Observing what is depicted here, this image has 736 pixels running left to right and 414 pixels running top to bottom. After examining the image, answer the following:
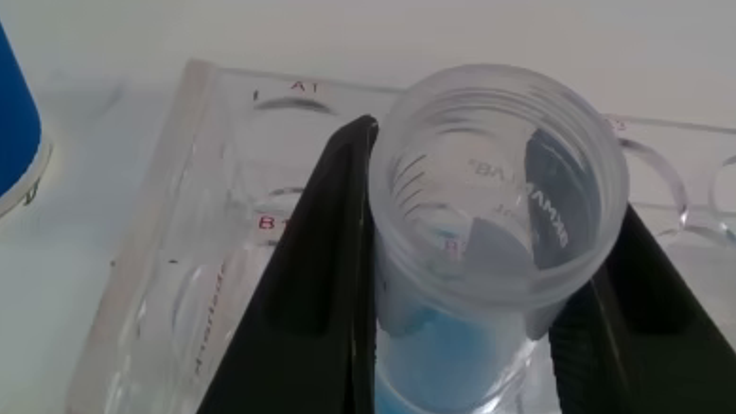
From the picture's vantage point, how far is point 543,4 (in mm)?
255

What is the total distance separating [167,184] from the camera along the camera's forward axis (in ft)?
0.407

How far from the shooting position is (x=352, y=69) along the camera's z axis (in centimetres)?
23.3

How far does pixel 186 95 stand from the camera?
0.134 metres

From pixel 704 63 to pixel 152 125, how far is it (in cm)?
21.8

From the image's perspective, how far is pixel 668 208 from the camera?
13.5 cm

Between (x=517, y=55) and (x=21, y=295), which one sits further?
(x=517, y=55)

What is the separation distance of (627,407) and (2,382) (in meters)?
0.165

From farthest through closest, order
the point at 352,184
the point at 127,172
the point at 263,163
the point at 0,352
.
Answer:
the point at 127,172
the point at 0,352
the point at 263,163
the point at 352,184

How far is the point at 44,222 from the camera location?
19.5cm

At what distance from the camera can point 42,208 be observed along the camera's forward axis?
198mm

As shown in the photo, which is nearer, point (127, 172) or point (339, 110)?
point (339, 110)

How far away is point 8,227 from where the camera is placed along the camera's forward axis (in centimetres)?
19.4

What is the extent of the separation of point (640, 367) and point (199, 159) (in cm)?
9.3

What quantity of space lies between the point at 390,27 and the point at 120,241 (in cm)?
13.1

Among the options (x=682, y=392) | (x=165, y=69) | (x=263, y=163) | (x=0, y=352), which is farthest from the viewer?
(x=165, y=69)

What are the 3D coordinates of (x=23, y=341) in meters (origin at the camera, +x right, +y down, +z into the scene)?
(-0.096, 0.037, 0.177)

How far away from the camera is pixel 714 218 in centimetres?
13.2

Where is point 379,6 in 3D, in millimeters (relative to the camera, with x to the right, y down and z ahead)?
(5, -84, 251)

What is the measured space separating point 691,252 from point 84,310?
162 millimetres

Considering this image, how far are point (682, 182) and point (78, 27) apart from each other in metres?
0.219

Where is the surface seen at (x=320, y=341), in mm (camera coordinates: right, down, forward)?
(-6, 17, 78)

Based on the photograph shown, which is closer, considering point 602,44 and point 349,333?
point 349,333
